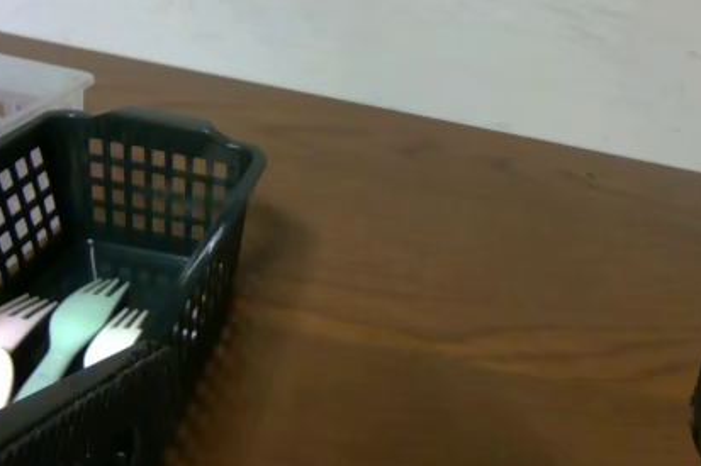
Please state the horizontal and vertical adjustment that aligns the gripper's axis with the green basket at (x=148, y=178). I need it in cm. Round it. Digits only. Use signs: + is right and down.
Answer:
[-17, 6]
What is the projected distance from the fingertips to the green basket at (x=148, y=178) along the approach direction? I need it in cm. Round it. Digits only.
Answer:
22
